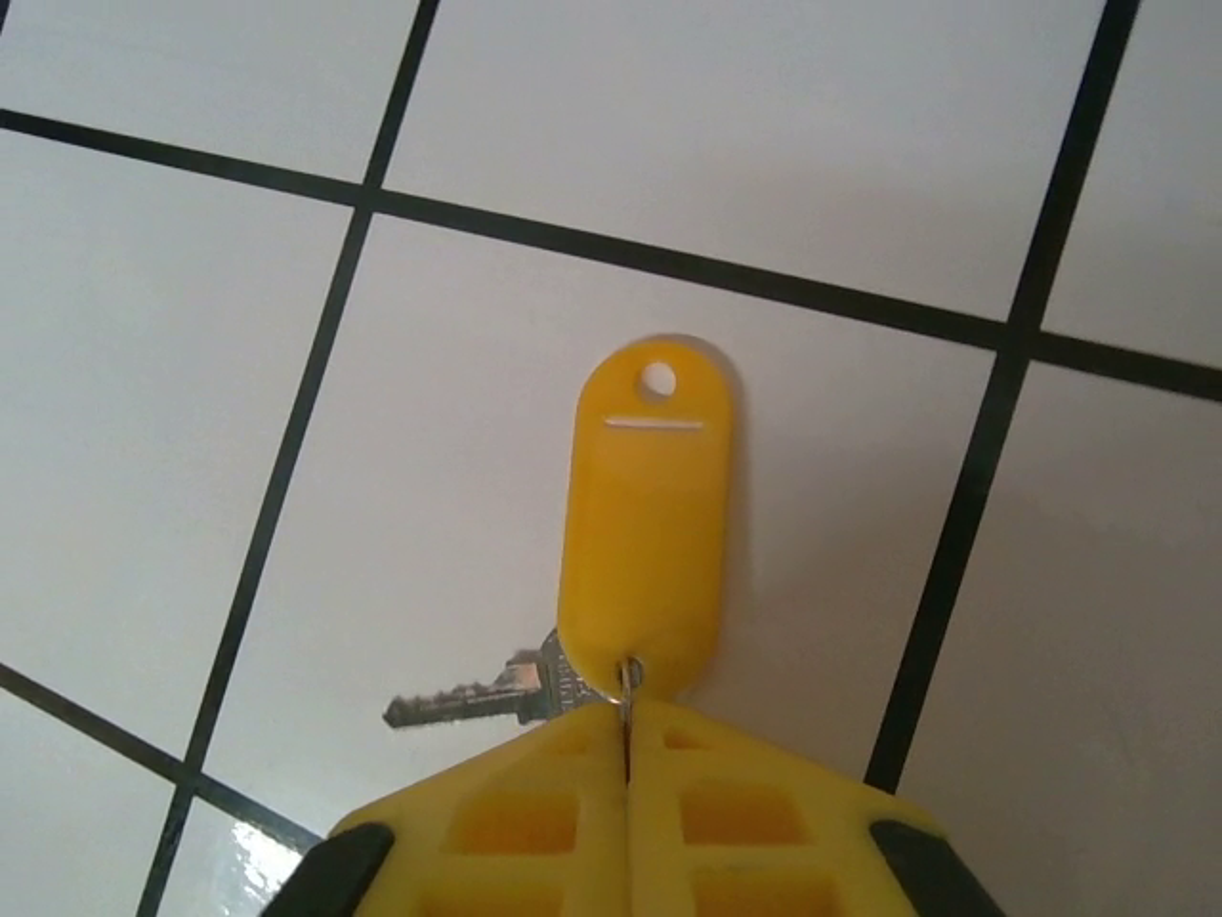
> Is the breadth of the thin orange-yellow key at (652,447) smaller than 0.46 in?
nope
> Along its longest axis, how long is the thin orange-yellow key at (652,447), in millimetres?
44
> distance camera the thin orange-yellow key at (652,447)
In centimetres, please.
10.4
